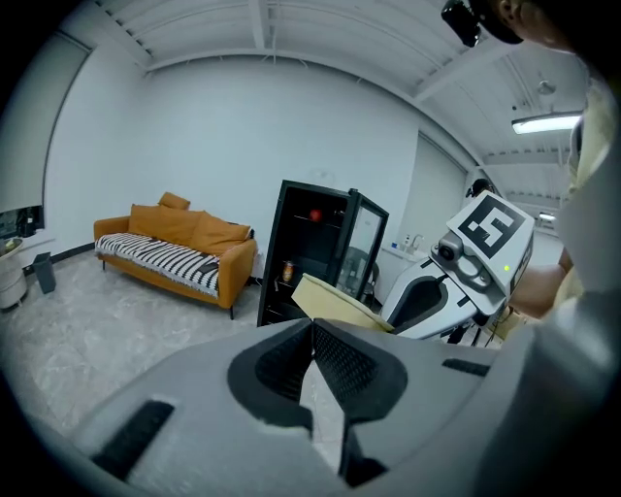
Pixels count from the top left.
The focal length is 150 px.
How far back from the lens is the fridge at (313, 251)?
Answer:
about 1.04 m
How far back from the lens is the container at (331, 296)?
Answer:
about 0.15 m
How far back from the lens is the spot at pixel (197, 251)?
Answer:
about 1.12 m
How far back from the lens is the spot at pixel (258, 144)?
Answer:
about 1.24 m
How far back from the lens is the spot at pixel (328, 178)?
Answer:
about 1.23 m
